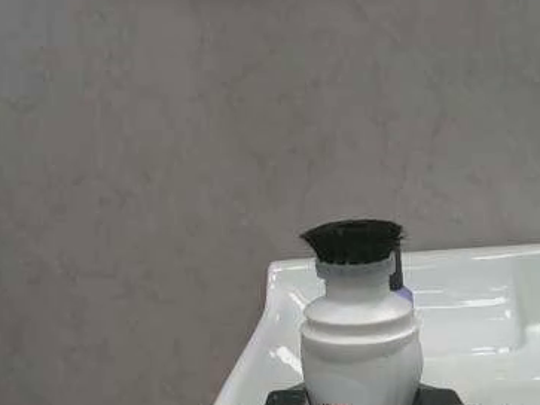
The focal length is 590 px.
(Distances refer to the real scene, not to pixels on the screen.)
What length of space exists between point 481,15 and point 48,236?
43.8 cm

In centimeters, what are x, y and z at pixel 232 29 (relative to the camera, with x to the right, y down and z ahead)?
(-3.0, -14.7, 52.7)

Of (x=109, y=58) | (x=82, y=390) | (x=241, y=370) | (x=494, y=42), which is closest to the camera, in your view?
(x=241, y=370)

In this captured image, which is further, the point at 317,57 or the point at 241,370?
the point at 317,57

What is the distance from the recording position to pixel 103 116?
0.553m

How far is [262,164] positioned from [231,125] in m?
0.044

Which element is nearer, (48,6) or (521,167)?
(521,167)

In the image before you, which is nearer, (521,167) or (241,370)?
(241,370)

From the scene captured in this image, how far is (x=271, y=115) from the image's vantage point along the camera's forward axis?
53.2 cm

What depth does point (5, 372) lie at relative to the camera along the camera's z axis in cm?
60.0

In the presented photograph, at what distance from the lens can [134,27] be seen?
0.539 metres

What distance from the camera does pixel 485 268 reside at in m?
0.493

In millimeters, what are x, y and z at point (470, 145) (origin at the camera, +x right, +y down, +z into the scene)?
(177, -50, 510)

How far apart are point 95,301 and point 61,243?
0.208 ft

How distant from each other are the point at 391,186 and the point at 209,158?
0.167 m

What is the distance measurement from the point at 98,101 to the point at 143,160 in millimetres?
63

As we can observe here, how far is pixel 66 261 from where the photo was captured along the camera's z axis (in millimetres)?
577

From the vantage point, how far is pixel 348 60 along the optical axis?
0.517 m

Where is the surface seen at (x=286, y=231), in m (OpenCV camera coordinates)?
(0.016, 0.028, 0.543)

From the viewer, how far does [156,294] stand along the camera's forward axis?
56.9cm

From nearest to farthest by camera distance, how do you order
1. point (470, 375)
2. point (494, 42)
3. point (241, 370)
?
point (241, 370), point (470, 375), point (494, 42)

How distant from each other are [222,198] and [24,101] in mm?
196

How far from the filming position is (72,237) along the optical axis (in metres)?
0.573
